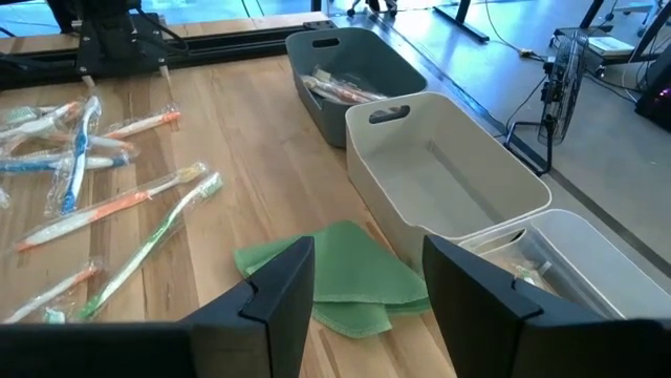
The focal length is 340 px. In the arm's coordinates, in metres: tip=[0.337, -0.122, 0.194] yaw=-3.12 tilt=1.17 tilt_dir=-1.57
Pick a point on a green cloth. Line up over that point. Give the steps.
Green cloth: at (369, 288)
Spot straight below the gripper: below the image
Offset right in the image ~ 0.021 m
Offset up in the image ~ 0.086 m
Image right, in the arm's axes = (cos(yaw), sin(yaw)) = (cos(-3.12), sin(-3.12)) = (-1.000, -0.022)
Image up, in the arm's axes = (-sin(yaw), cos(yaw)) = (0.022, -1.000)
Move = offset right * image right + offset up * image up = 0.021 * (-1.000, -0.022) + 0.086 * (0.022, -1.000) = (-0.019, -0.086) m
Target = tip + move = (0.337, -0.122) + (-0.019, -0.086) = (0.318, -0.208) m
Distance to move = sqrt((-0.019)**2 + (-0.086)**2) = 0.088 m
Lined up already (within 0.02 m)? 0.088 >= 0.02, so no
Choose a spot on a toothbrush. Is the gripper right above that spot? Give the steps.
Toothbrush: at (211, 184)
Spot straight below the gripper: below the image
Offset right in the image ~ -0.150 m
Offset up in the image ~ 0.210 m
Image right, in the arm's axes = (cos(yaw), sin(yaw)) = (cos(-3.12), sin(-3.12)) = (-1.000, -0.022)
Image up, in the arm's axes = (-sin(yaw), cos(yaw)) = (0.022, -1.000)
Move = offset right * image right + offset up * image up = -0.150 * (-1.000, -0.022) + 0.210 * (0.022, -1.000) = (0.155, -0.207) m
Target = tip + move = (0.337, -0.122) + (0.155, -0.207) = (0.492, -0.329) m
Distance to move = sqrt(0.155**2 + (-0.207)**2) = 0.259 m
Lined up (within 0.02 m)? 0.259 >= 0.02, so no
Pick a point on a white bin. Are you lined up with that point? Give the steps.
White bin: at (444, 185)
Spot straight below the gripper: below the image
Offset right in the image ~ 0.121 m
Offset up in the image ~ 0.236 m
Image right, in the arm's axes = (cos(yaw), sin(yaw)) = (cos(-3.12), sin(-3.12)) = (-1.000, -0.022)
Image up, in the arm's axes = (-sin(yaw), cos(yaw)) = (0.022, -1.000)
Move = offset right * image right + offset up * image up = 0.121 * (-1.000, -0.022) + 0.236 * (0.022, -1.000) = (-0.116, -0.239) m
Target = tip + move = (0.337, -0.122) + (-0.116, -0.239) = (0.221, -0.361) m
Distance to move = sqrt((-0.116)**2 + (-0.239)**2) = 0.266 m
Lined up (within 0.02 m)? 0.266 >= 0.02, so no
